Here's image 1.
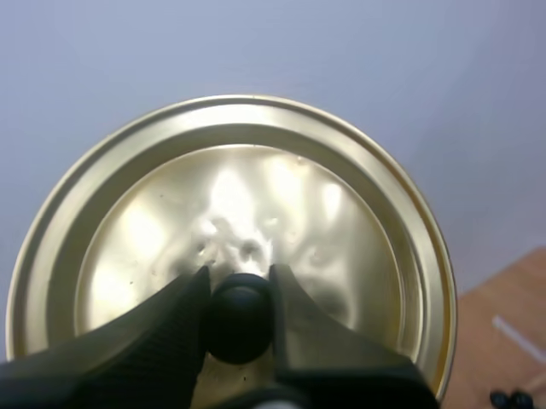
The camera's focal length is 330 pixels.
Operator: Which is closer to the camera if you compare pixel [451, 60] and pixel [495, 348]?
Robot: Pixel [451, 60] is in front.
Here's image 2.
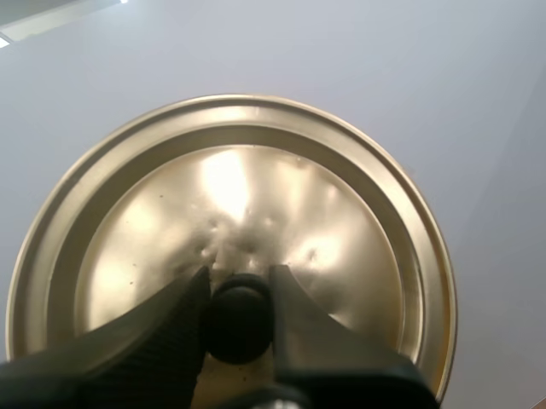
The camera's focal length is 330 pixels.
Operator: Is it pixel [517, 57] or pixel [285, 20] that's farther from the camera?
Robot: Pixel [517, 57], it's more distant.
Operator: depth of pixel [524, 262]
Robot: The camera is 51.8 cm from pixel [524, 262].
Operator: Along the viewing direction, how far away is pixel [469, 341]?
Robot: Roughly 50.9 cm.
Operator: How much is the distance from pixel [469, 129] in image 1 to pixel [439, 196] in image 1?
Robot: About 8.8 cm.
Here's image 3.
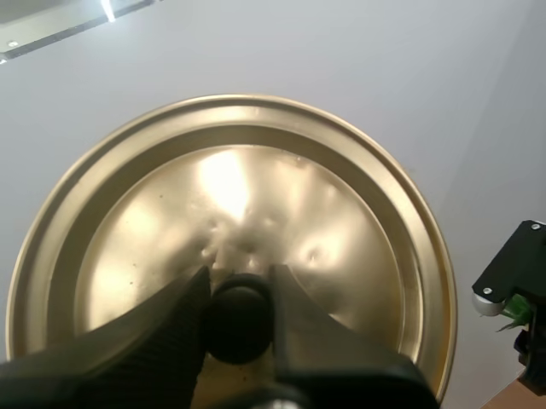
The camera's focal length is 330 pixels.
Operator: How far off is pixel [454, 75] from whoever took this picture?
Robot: About 49.4 cm from the camera.
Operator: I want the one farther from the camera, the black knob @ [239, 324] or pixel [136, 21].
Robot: Pixel [136, 21] is deeper.
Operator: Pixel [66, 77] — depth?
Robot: Somewhere near 36.2 cm.
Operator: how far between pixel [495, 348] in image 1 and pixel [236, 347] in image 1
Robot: Just about 49.8 cm.
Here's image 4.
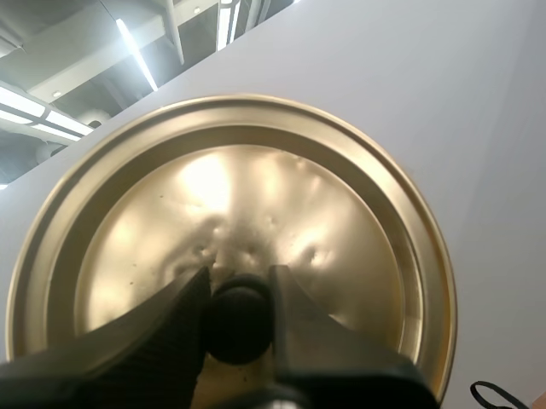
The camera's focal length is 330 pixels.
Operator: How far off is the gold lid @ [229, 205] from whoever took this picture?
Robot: It's 15.3 cm away.
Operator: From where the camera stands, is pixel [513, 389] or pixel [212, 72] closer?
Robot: Pixel [212, 72] is closer.
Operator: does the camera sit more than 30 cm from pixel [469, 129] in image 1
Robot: Yes
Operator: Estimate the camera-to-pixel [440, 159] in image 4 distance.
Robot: Its depth is about 51.9 cm.
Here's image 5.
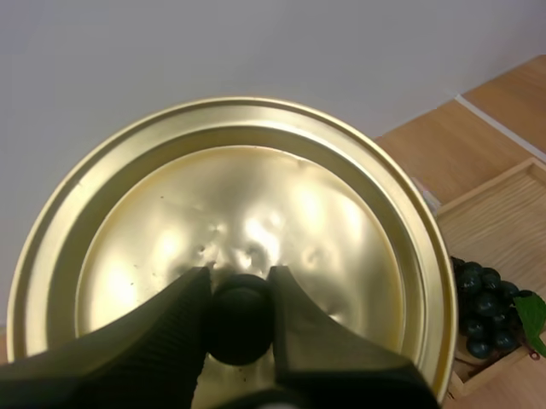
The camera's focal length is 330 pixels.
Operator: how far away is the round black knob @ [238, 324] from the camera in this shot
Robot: Looks like 10.8 cm.
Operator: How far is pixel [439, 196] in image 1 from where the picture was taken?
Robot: Pixel [439, 196] in image 1 sits about 42.4 cm away.
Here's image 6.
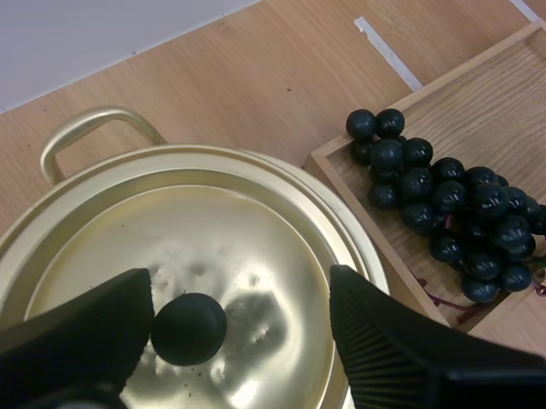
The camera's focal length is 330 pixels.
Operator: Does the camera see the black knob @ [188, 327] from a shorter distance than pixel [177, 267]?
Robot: Yes
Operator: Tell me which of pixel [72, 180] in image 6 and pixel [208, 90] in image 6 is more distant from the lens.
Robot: Pixel [208, 90] in image 6 is further away.
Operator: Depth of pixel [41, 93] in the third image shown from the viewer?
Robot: Close to 35.7 cm.
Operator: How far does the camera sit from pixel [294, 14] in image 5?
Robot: Depth: 29.2 cm.
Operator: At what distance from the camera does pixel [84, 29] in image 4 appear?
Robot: Somewhere near 54.9 cm.
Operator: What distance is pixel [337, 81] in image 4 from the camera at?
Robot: Around 48.5 cm.
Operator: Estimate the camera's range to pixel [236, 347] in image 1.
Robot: That's 11.1 cm.
